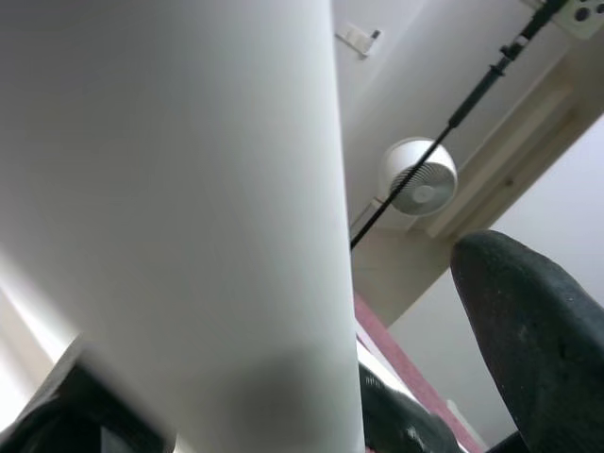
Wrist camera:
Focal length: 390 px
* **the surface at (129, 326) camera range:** 0.06 metres
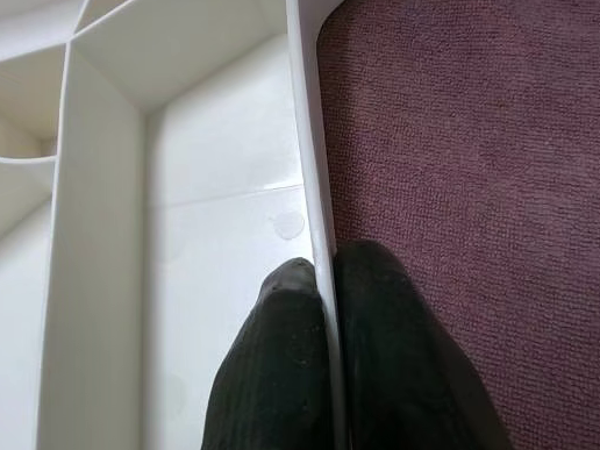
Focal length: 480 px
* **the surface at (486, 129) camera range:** 0.12 metres
